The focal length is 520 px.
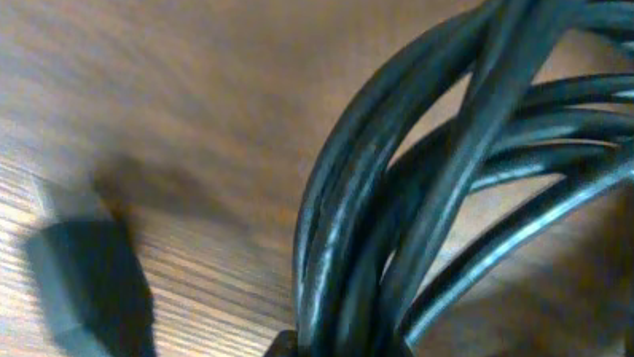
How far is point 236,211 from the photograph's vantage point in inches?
5.09

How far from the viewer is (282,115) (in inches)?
5.01

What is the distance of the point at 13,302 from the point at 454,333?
0.11 meters

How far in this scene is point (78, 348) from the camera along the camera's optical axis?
10.5 centimetres

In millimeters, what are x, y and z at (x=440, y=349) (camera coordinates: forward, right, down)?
(139, 34, 47)

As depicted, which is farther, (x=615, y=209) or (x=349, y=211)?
(x=615, y=209)

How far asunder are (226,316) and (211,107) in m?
0.05

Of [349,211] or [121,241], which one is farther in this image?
[121,241]

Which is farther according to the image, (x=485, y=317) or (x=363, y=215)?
(x=485, y=317)

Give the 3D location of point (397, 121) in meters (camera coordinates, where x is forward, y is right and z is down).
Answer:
(0.098, 0.015, -0.011)

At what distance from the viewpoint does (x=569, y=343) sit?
0.469 ft

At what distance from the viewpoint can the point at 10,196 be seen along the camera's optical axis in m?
0.12

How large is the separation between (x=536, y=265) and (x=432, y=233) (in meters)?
0.06

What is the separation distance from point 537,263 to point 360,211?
0.228ft

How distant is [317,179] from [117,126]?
5.2 centimetres

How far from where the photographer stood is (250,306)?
5.23 inches

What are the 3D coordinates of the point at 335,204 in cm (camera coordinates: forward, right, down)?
(9.8, 0.4, 0.5)

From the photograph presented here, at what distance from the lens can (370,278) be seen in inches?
3.74

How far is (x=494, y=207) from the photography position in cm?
13.7

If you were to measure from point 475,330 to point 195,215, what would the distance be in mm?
81

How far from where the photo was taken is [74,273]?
10.7cm
